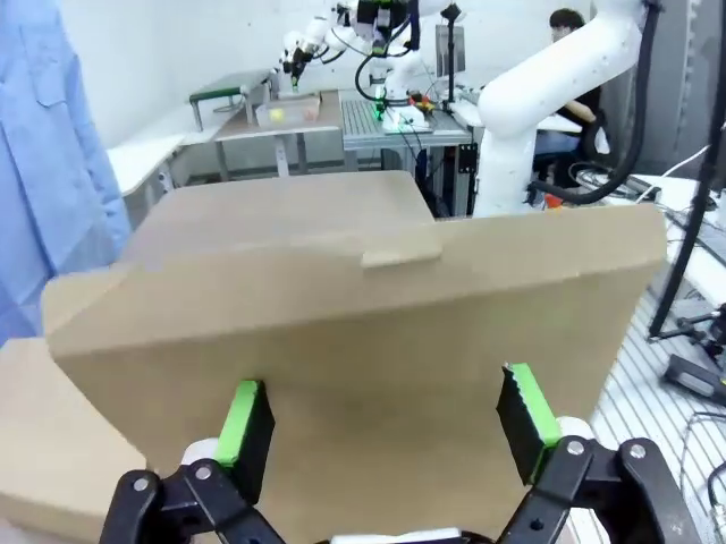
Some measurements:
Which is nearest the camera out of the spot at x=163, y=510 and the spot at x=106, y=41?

The spot at x=163, y=510.

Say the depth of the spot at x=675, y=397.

52.8 centimeters.

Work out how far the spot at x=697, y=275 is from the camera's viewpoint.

65.1 centimeters.

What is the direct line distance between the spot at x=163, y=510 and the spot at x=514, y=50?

360.0 centimeters.

